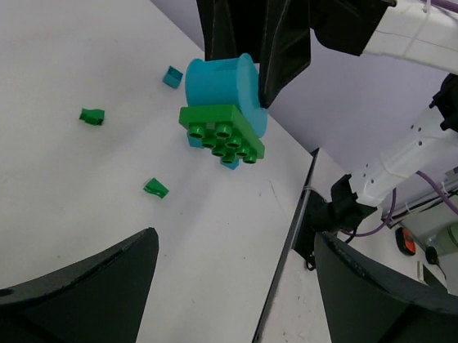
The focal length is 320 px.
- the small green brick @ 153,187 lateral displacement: 13.9 cm to the left.
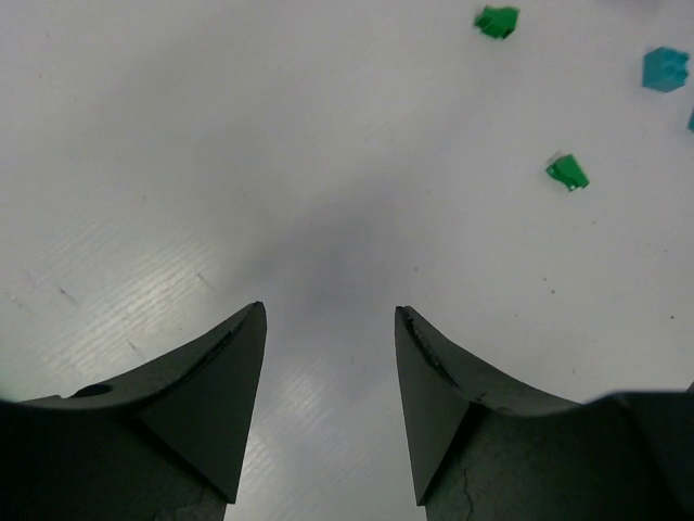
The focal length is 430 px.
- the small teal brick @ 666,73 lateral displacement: 30.5 cm to the right.
